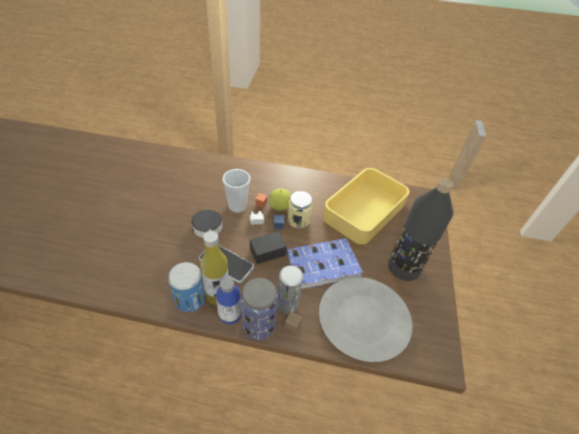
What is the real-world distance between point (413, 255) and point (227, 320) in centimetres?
47.5

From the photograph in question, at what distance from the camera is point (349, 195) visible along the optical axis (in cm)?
124.9

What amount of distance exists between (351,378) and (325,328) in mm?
790

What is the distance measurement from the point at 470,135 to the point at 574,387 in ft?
4.264

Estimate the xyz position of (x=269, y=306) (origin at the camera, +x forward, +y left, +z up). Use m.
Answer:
(0.812, 0.042, -0.186)

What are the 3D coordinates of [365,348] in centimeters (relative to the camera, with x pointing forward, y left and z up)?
(90.6, -17.2, -30.0)

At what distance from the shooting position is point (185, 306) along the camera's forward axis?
91.7 cm

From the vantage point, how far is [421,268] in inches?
40.13

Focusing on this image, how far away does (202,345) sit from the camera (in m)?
1.636

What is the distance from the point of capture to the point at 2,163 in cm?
124.7

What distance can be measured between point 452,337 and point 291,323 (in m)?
0.385

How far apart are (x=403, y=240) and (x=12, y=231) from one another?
3.467 ft

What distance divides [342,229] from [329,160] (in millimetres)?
1435

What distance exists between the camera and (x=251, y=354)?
64.06 inches

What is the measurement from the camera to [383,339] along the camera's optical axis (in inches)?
36.61

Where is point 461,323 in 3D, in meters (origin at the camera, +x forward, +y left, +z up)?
(1.800, -0.770, -0.476)

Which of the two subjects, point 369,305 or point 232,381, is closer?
point 369,305

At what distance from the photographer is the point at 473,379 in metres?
1.633

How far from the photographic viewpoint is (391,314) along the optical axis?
38.37 inches
